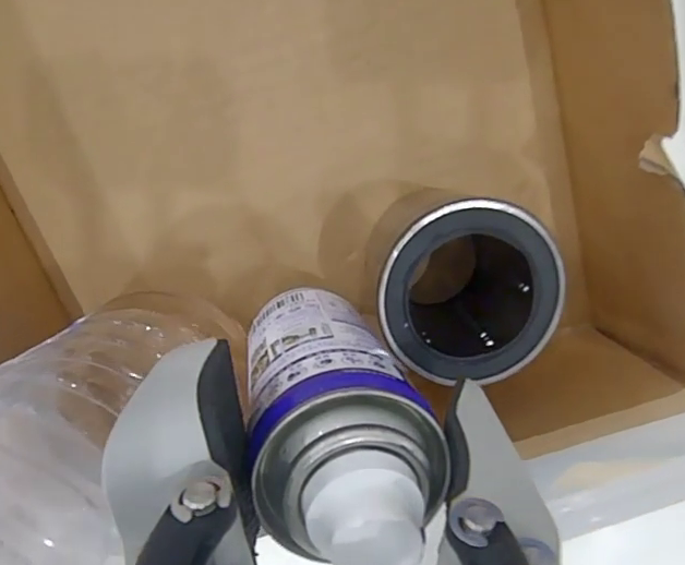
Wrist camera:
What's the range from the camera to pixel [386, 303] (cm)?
14.1 centimeters
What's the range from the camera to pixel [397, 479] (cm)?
9.7 centimeters
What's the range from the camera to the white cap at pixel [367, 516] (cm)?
9.1 centimeters
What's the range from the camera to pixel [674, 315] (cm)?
15.6 centimeters
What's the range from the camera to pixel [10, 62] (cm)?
19.6 centimeters
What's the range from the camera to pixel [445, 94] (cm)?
19.7 centimeters
